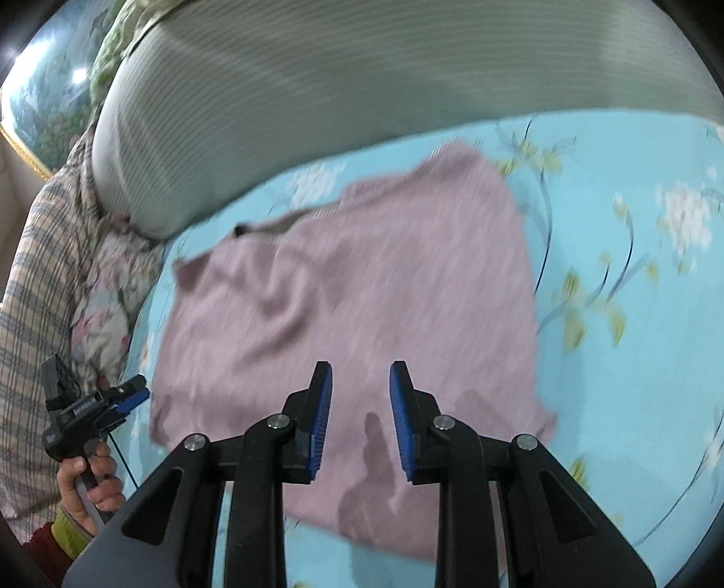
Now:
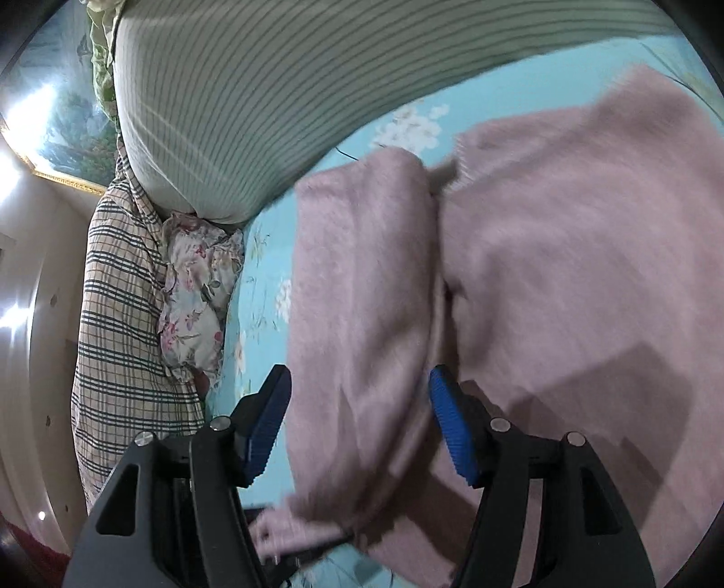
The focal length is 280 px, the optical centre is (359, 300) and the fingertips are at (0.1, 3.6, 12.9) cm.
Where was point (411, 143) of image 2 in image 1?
[315, 188]
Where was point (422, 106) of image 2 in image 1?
[329, 164]
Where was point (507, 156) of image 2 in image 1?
[362, 197]
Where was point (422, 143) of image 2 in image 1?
[322, 189]
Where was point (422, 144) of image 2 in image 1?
[322, 190]
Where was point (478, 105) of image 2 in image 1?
[364, 166]
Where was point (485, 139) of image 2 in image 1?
[358, 188]
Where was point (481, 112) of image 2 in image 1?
[364, 171]
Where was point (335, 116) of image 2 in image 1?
[268, 160]
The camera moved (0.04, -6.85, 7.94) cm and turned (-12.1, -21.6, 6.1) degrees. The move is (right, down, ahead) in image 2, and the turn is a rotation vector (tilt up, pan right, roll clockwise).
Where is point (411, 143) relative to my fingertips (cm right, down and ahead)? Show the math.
Same point in image 1: (315, 188)
Lens distortion: too large to triangulate
Estimated depth ≈ 19.1 cm
Right of the camera ≈ 4.1 cm
Down from the camera ≈ -12.2 cm
Offset = (right, down, depth) - fingertips = (4.1, -12.2, 19.1) - (0.1, 3.6, 12.9) = (4.0, -15.8, 6.2) cm
Between the fingers? no
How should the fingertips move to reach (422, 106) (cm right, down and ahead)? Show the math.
Same point in image 1: (329, 164)
Lens distortion: too large to triangulate
Estimated depth ≈ 18.1 cm
Right of the camera ≈ 5.1 cm
Down from the camera ≈ -15.6 cm
Offset = (right, down, depth) - fingertips = (5.1, -15.6, 18.1) - (0.1, 3.6, 12.9) = (5.0, -19.2, 5.2) cm
Between the fingers? no
